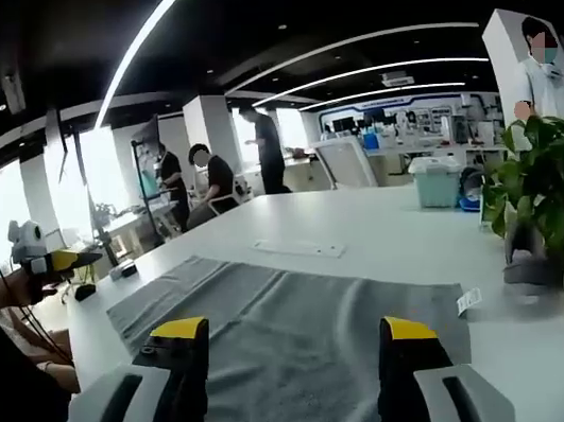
(1) Compared with the towel @ column 297, row 345, is point column 393, row 70 farther from the camera? True or false?
Solution: true
(2) Compared with point column 364, row 91, is the small tag @ column 468, row 300 farther from the camera? True or false?
Solution: false
(3) Compared with the white table @ column 381, row 228, is point column 204, row 129 farther from the camera? True or false?
Solution: true
(4) Compared with point column 104, row 164, is point column 364, row 328 farther from the camera? True or false?
Solution: false
(5) Compared with point column 216, row 127, is point column 436, row 229 farther from the camera? True or false?
Solution: false
